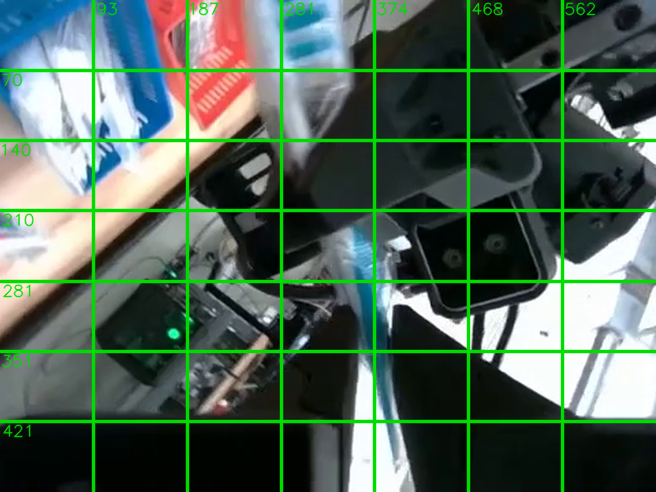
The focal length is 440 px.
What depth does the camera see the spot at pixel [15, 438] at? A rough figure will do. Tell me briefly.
3 centimeters from the camera.
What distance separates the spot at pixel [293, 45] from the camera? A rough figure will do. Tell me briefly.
Around 10 centimeters.
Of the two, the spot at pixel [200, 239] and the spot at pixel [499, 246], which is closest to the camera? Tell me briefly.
It's the spot at pixel [499, 246].
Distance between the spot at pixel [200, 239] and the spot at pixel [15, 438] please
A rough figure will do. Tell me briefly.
roughly 336 centimeters
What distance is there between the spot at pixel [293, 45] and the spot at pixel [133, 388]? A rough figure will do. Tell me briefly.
Estimated: 343 centimeters.
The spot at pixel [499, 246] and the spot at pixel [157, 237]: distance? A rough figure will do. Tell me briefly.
Around 276 centimeters, point to point.
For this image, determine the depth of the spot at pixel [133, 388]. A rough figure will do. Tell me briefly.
308 centimeters from the camera.
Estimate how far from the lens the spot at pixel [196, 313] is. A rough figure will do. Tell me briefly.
Roughly 301 centimeters.
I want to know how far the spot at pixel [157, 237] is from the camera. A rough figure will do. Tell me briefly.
Somewhere near 271 centimeters.
